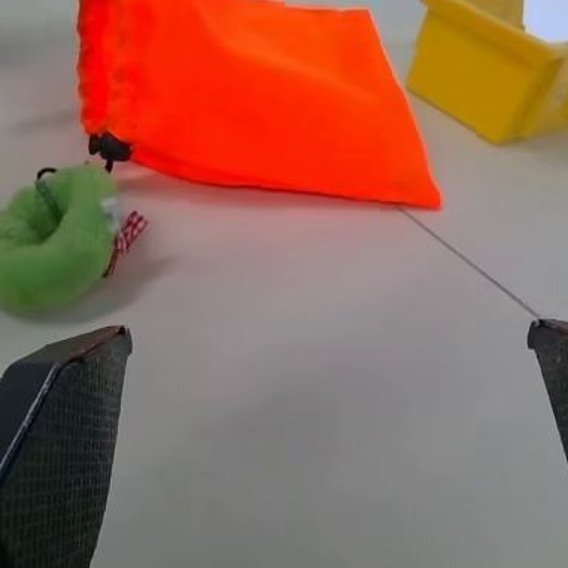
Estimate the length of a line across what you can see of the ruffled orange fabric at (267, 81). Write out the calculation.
True span: about 19.1 cm
Edges: (80, 60), (406, 97)
Apparent span = sqrt((406 - 80)^2 + (97 - 60)^2) = 328 px
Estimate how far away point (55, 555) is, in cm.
6.8
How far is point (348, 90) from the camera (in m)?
0.336
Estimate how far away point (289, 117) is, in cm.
31.3
